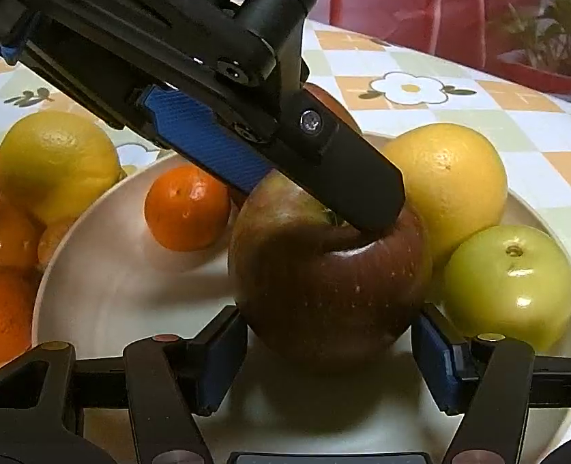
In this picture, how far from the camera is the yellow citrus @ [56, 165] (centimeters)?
20.3 centimeters
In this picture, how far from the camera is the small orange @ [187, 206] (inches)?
7.8 inches
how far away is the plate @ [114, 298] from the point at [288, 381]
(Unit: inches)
3.0 inches
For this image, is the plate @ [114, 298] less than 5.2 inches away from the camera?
no
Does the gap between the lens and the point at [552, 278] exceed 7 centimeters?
yes
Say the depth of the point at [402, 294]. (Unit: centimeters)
12.0 centimeters
